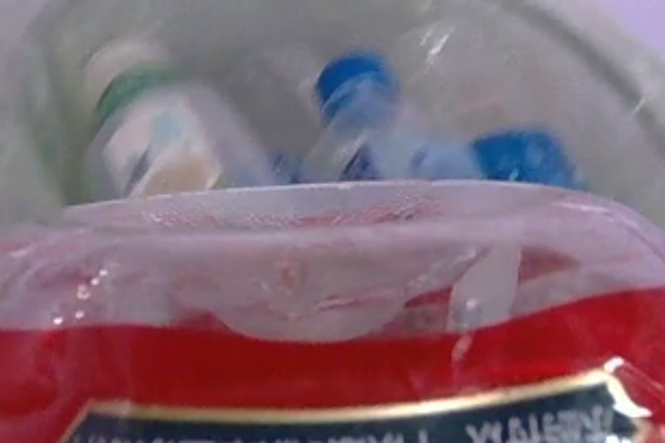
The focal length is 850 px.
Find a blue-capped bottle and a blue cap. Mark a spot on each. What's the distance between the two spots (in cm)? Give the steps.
Blue-capped bottle: pixel (378, 139), depth ≈ 30.4 cm
Blue cap: pixel (359, 68), depth ≈ 35.0 cm
Difference in the image plane ≈ 2.9 cm
Depth difference = 35.0 − 30.4 = 4.6 cm
Distance = √(difference in the image plane² + depth difference²) = √(2.9² + 4.6²) = 5.4 cm
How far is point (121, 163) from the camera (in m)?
0.283
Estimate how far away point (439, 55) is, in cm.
43.2
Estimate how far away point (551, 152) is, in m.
0.342
